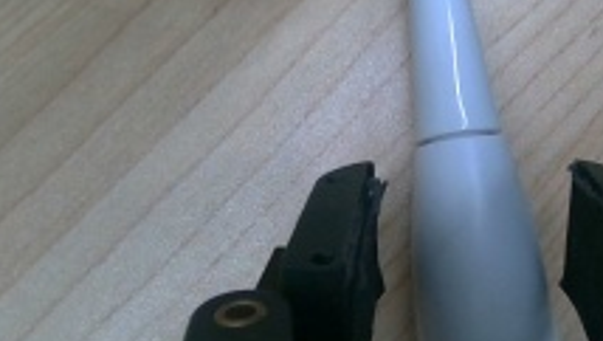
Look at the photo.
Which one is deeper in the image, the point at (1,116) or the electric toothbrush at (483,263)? point at (1,116)
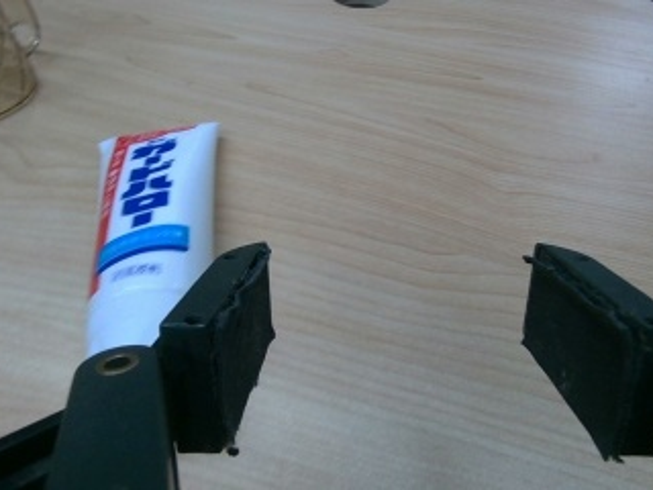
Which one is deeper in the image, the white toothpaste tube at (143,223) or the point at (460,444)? white toothpaste tube at (143,223)
